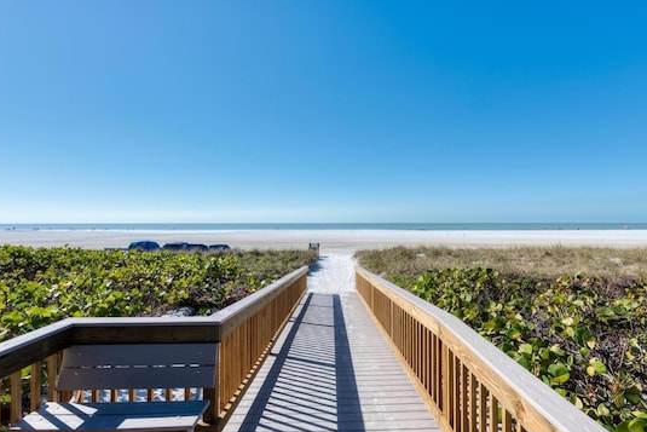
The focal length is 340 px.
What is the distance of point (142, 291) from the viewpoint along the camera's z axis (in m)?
5.92

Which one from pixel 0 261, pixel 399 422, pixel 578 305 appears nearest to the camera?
pixel 399 422

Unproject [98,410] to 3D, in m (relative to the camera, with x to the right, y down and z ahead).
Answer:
(-1.32, 1.15, 2.04)

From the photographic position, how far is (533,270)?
941 cm

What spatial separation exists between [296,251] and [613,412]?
17040 millimetres

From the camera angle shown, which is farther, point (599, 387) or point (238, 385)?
point (238, 385)

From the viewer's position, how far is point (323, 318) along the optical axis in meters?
6.35

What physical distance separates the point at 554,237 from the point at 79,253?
134 ft

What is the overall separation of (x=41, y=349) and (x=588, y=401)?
134 inches

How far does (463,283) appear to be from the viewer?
201 inches

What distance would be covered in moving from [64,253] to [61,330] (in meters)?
9.11

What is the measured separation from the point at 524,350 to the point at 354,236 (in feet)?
132

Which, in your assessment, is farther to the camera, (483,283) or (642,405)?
(483,283)

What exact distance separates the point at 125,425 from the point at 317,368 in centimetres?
223

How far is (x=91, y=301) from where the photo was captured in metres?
4.03

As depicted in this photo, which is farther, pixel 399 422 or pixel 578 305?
pixel 578 305

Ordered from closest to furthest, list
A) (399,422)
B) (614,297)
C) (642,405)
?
(642,405) < (399,422) < (614,297)

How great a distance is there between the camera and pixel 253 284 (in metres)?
7.00

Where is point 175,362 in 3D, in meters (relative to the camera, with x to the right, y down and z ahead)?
(-0.96, 0.96, 2.23)

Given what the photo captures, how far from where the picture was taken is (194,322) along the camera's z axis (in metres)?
2.28

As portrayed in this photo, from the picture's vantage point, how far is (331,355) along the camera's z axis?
168 inches

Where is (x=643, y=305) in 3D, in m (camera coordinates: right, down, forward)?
(3.37, 0.95, 3.39)

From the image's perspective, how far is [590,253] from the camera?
1536 cm
